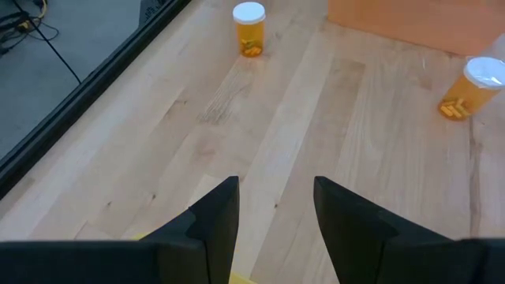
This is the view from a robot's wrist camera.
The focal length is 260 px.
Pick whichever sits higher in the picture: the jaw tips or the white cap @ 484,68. the white cap @ 484,68
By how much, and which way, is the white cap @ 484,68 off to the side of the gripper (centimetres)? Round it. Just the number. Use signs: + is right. 24
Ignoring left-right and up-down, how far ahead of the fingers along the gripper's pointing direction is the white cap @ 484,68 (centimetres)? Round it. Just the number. 19
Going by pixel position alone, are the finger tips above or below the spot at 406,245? above
